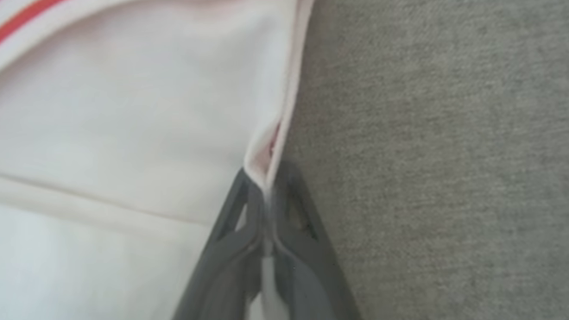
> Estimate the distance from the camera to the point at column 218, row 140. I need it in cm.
about 9.9 centimeters
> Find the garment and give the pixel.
column 93, row 107
